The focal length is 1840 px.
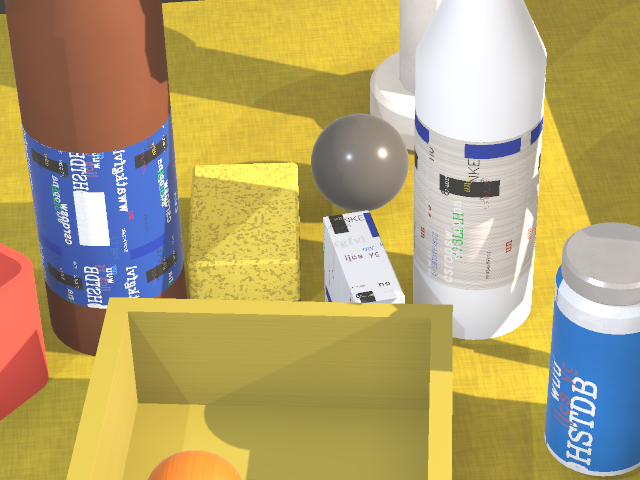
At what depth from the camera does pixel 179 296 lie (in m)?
1.152

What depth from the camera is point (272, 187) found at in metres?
1.215

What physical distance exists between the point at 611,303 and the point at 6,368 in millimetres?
361

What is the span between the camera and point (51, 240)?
110.4 cm

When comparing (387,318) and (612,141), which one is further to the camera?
(612,141)

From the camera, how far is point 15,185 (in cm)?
129.3

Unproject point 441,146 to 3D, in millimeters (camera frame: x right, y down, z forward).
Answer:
(71, -54, 1071)

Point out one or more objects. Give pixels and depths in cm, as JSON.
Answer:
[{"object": "ball", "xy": [359, 162], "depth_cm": 121.4}, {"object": "jar", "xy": [596, 352], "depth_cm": 99.1}]

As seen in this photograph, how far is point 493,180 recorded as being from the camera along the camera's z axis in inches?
42.38

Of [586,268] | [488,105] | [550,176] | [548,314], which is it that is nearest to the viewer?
[586,268]

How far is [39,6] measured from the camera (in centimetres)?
100.5

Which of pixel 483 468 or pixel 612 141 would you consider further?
pixel 612 141

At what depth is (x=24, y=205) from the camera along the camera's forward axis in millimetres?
1274

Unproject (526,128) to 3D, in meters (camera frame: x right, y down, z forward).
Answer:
(0.120, -0.065, 1.065)

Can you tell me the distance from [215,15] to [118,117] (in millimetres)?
447

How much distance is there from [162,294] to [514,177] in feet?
0.751

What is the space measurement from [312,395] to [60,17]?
0.887 feet

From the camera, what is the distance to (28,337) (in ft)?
3.587
